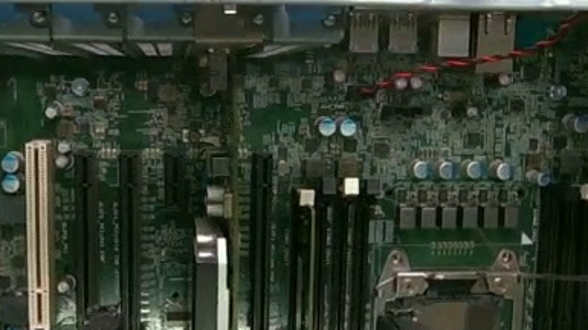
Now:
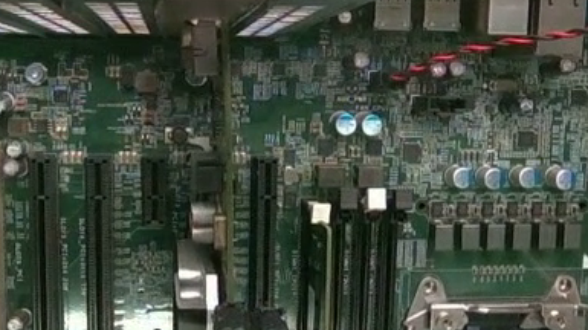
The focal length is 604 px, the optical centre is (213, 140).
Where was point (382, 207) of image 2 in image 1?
[356, 192]
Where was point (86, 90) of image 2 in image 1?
[119, 100]
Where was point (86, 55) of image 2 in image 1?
[120, 72]
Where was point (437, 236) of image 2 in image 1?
[402, 217]
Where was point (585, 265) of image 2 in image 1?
[523, 241]
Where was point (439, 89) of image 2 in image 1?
[402, 98]
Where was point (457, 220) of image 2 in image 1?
[418, 204]
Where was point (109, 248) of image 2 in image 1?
[137, 226]
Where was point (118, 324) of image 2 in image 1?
[144, 287]
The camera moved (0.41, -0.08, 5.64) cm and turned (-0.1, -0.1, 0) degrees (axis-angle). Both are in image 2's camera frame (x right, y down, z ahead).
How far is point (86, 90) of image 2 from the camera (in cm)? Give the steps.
Match in image 1: (119, 100)
Lens distortion: small
Corrected for the turn = (119, 100) rotated by (0.1, 0.1, 0) degrees = (120, 99)
Shift in x = 120 - 86 = 34 px
Pixels from centre = 120 - 213 = -93 px
Depth = (focal length · move right - pixels from centre · move ahead) / shift = (604 · 0.41 - (-93) · 5.64) / 34 = (247.64 - (-524.52)) / 34 = 772.16 / 34 = 22.7 cm
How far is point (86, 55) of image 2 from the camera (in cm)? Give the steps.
Match in image 1: (120, 72)
Lens distortion: small
Corrected for the turn = (120, 72) rotated by (0.1, 0.1, 0) degrees = (121, 71)
Shift in x = 121 - 86 = 35 px
Pixels from centre = 121 - 213 = -92 px
Depth = (focal length · move right - pixels from centre · move ahead) / shift = (604 · 0.41 - (-92) · 5.64) / 35 = (247.64 - (-518.88)) / 35 = 766.52 / 35 = 21.9 cm
